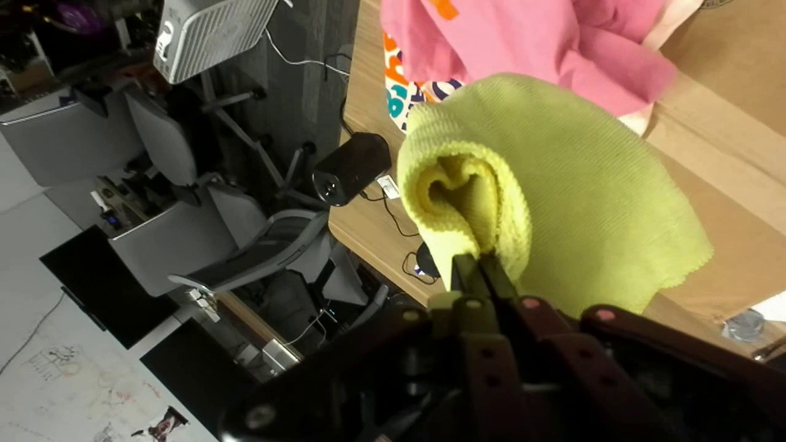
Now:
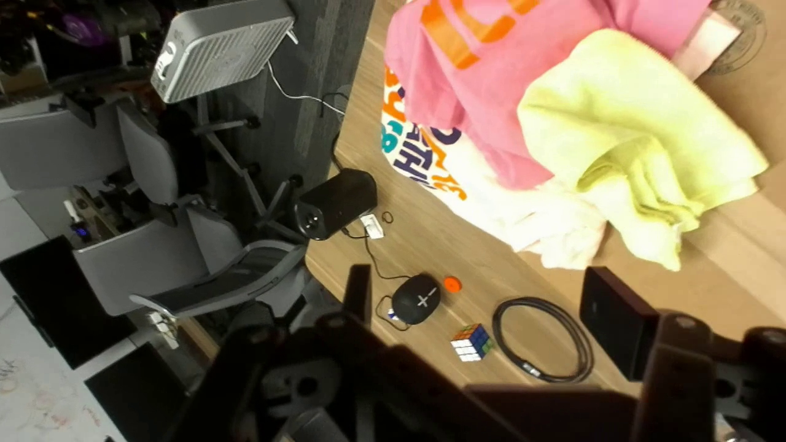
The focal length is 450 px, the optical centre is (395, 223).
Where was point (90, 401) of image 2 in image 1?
[148, 376]
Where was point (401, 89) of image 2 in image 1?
[400, 53]
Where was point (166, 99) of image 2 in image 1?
[171, 80]
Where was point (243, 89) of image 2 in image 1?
[244, 60]
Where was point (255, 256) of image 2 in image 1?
[279, 227]
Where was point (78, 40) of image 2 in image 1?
[76, 30]
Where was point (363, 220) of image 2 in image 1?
[380, 181]
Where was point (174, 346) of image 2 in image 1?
[216, 319]
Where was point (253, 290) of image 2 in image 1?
[283, 259]
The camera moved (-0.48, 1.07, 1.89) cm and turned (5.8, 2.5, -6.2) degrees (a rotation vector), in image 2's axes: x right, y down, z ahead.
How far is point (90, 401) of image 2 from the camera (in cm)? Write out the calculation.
Match in image 1: (148, 376)
Lens distortion: small
Without the rotation = (148, 376) rotated by (-5.8, -2.5, 6.2) degrees = (93, 403)
Shift in x = 93 − 90 = 3 px, too small to triangulate
Depth ≈ 269.1 cm
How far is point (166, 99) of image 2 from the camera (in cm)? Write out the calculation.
Match in image 1: (171, 80)
Lens distortion: small
Without the rotation = (171, 80) rotated by (-5.8, -2.5, 6.2) degrees = (167, 102)
Shift in y = 102 − 99 = 3 px, too small to triangulate
Depth ≈ 193.4 cm
